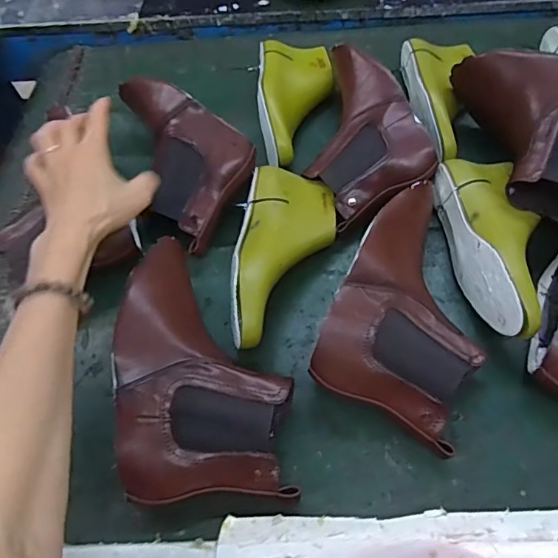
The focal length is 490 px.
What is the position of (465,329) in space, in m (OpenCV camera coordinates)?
(0.205, 0.055, 0.522)

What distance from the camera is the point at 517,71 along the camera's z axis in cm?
55.2

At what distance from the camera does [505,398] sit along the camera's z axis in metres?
0.479

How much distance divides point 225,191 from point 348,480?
350 millimetres

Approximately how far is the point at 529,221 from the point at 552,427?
0.216m

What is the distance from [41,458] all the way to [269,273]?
0.269 metres

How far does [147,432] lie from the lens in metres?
0.453

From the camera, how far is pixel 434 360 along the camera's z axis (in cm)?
44.6

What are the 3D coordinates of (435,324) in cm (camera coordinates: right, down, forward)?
(15.4, 4.4, 46.9)

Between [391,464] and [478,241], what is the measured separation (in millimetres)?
237

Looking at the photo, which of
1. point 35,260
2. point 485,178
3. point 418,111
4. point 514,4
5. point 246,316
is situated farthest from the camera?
point 514,4

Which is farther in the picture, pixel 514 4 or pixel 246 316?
pixel 514 4

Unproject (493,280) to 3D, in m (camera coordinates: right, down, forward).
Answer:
(0.214, 0.001, 0.469)

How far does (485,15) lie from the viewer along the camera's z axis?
766 mm

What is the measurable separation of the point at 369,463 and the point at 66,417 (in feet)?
0.885

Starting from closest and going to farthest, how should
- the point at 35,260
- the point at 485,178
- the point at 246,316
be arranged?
the point at 35,260
the point at 246,316
the point at 485,178

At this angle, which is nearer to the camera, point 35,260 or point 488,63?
point 35,260

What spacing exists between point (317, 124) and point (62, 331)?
46.9 cm

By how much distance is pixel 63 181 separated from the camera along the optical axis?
0.451 metres

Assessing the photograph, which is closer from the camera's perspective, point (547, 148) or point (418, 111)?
point (547, 148)

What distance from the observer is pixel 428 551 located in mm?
391

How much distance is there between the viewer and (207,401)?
452 mm

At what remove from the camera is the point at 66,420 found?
362 millimetres
